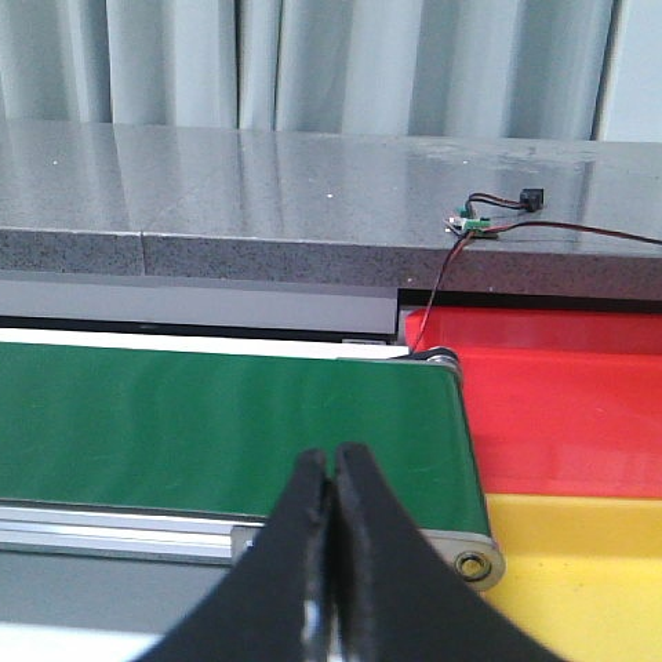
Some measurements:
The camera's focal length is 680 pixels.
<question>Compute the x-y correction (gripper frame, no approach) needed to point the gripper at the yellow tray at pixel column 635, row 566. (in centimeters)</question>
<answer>15.9 centimeters to the right / 18.1 centimeters down.</answer>
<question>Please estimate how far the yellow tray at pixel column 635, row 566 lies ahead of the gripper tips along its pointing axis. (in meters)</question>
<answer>0.196 meters.</answer>
